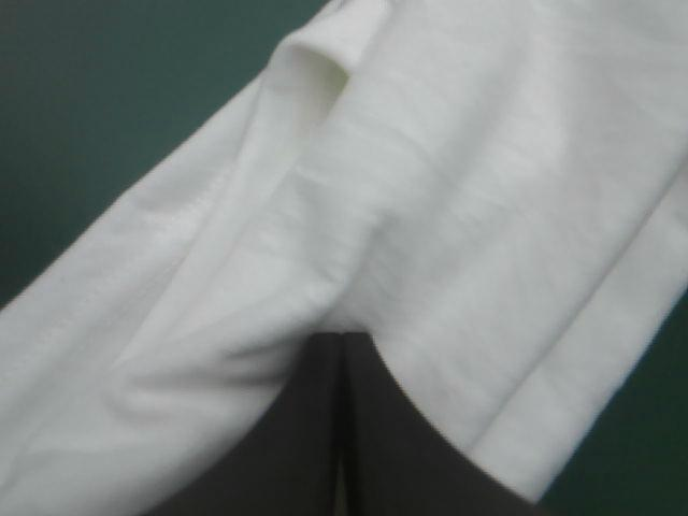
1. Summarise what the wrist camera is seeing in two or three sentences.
A crumpled piece of pale fabric runs diagonally across the view, with folds and a raised edge near the top. Dark gripper fingers reach in from the bottom centre, close to the fabric. The picture is somewhat blurry.
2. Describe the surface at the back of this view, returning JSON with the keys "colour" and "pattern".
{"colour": "dark green", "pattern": "plain"}
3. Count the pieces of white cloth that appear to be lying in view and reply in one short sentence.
There appears to be one piece of white cloth.
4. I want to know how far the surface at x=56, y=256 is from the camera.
Maybe 4.5 inches.
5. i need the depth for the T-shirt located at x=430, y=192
Roughly 4.8 inches.
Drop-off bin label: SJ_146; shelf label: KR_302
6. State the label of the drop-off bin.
The drop-off bin's label is SJ_146.
